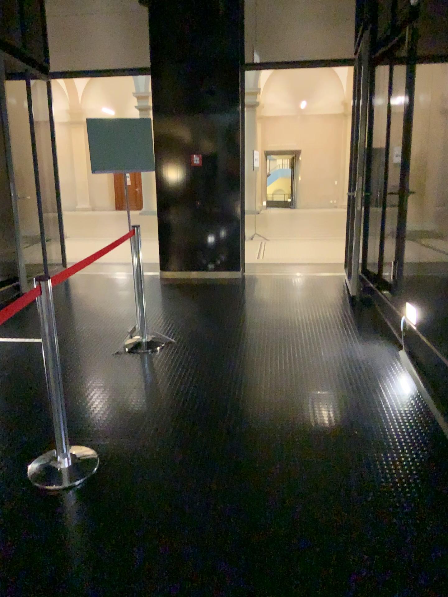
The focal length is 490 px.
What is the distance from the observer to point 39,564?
1.93m

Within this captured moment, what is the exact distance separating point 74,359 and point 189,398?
1069 millimetres

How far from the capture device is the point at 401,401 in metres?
3.12

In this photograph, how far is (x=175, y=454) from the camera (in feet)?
8.66

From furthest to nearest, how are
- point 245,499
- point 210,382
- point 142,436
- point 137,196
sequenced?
point 137,196 > point 210,382 > point 142,436 > point 245,499

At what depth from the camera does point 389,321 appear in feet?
13.2

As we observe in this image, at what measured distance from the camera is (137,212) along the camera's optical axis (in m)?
3.99

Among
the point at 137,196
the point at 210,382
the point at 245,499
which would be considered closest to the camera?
the point at 245,499

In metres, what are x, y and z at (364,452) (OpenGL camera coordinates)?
(0.74, -0.84, -2.59)

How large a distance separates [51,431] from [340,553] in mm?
1561

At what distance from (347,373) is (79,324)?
219 cm

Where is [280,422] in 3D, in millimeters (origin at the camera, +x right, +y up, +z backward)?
(338, -773, -2938)

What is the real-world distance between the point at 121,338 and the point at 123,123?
5.64 feet

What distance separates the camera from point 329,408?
10.2 feet

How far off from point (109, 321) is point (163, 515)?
2234 millimetres

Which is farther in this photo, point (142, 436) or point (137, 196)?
point (137, 196)

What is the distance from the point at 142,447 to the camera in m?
2.69

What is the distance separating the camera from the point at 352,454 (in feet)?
8.48

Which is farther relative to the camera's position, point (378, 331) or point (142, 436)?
point (378, 331)

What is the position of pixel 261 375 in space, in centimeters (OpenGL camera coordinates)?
(28, -60, -356)

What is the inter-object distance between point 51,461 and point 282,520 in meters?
1.19

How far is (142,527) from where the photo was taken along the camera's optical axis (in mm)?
2109
